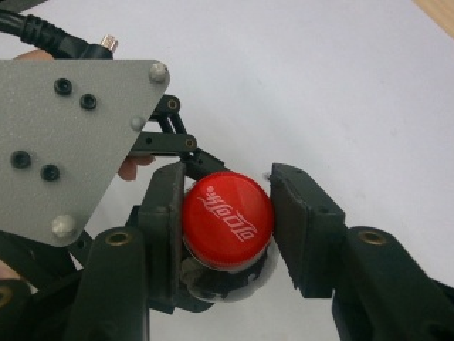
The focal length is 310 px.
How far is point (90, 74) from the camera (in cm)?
6.9
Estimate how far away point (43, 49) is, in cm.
8.2
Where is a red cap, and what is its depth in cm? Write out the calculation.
Location: (227, 218)
Edges: (227, 171), (227, 272)
Size in the image = 272 − 171 = 101 px
Physical size ≈ 3.6 cm
Distance from the camera = focal length × physical size / size in the image = 310 × 3.6 / 101 = 11.0 cm
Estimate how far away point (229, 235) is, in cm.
10.7
